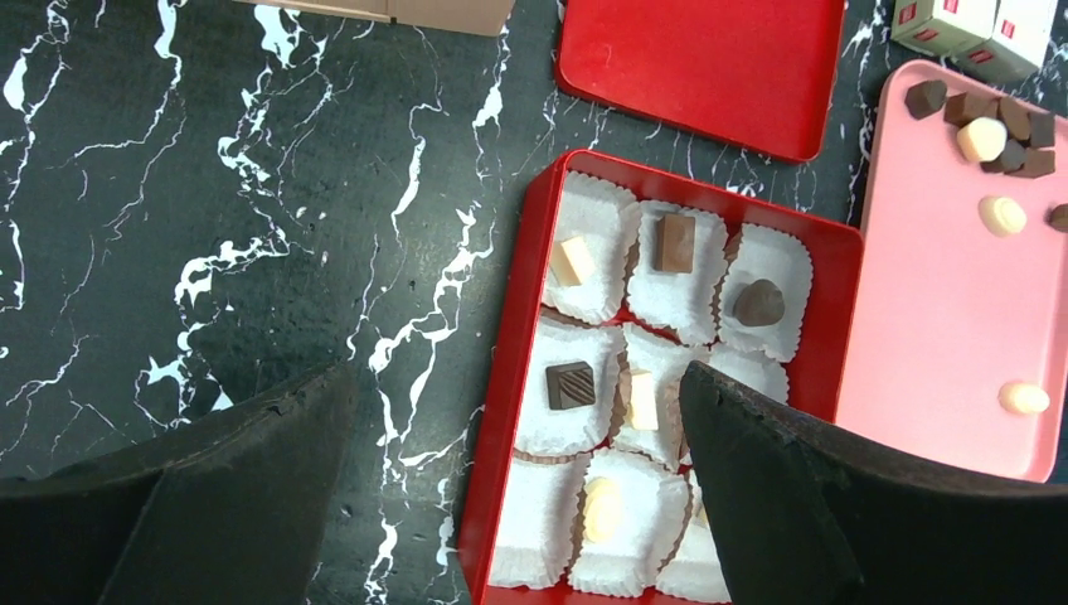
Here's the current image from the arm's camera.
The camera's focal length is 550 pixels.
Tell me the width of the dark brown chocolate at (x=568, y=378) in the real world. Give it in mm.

27 millimetres.

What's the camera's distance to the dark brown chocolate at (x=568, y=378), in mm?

324 millimetres.

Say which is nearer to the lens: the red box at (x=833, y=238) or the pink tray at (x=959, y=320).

The red box.

